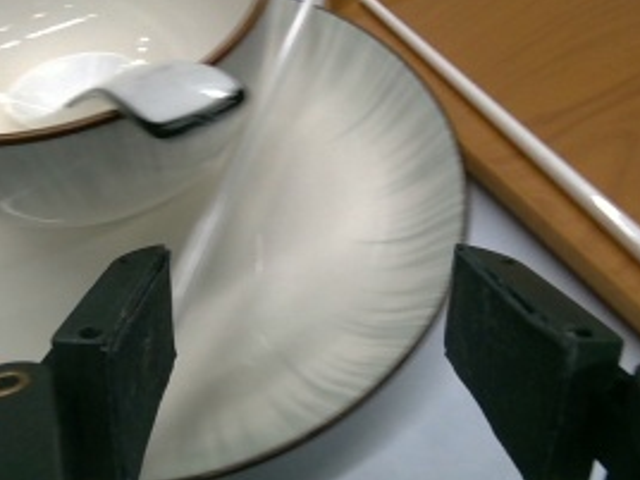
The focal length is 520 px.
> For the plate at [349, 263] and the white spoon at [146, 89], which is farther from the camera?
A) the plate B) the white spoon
A)
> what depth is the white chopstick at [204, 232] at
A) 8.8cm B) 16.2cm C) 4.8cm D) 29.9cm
B)
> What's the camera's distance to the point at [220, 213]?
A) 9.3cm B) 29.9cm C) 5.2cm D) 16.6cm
D)
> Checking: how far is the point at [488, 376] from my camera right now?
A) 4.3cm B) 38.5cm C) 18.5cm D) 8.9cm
D)
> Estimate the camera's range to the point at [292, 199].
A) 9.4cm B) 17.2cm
B)
